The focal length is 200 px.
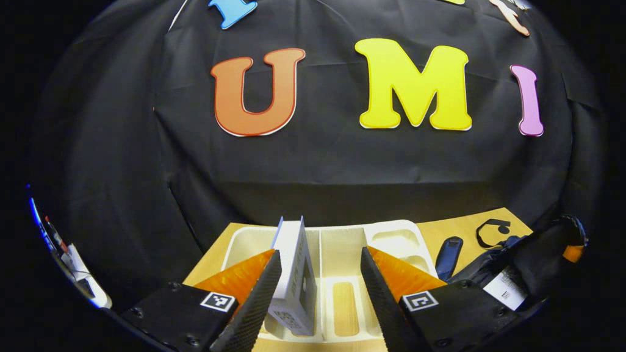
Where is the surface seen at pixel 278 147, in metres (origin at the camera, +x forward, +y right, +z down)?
(0.513, -0.094, -0.087)

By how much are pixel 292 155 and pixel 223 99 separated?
0.29m

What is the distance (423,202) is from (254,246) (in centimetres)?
47.8

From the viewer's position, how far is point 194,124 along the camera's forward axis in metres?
0.52

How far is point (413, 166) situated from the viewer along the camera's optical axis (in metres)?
0.47

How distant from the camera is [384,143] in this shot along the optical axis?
1.529 feet

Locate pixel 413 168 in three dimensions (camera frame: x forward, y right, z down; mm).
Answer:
(474, 272, -21)

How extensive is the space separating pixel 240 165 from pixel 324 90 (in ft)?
1.10

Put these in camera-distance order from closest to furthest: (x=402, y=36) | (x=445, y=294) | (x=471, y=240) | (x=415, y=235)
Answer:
(x=445, y=294), (x=415, y=235), (x=402, y=36), (x=471, y=240)

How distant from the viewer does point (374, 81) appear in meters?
0.41

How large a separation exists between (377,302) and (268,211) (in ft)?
1.78

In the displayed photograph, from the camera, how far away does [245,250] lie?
0.35 m

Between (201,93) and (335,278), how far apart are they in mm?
701

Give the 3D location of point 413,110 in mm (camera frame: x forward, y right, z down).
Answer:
(419, 255, -191)

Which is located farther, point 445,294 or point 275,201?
point 275,201

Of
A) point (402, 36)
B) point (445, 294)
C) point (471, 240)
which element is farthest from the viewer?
point (471, 240)

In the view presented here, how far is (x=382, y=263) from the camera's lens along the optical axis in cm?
11.3

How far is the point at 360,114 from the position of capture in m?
0.45

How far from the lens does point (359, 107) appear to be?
0.45 metres

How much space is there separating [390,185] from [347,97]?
0.29 metres

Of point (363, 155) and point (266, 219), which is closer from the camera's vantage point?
point (363, 155)

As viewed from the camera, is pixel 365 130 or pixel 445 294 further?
pixel 365 130

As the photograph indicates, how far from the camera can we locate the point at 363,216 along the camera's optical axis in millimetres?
548
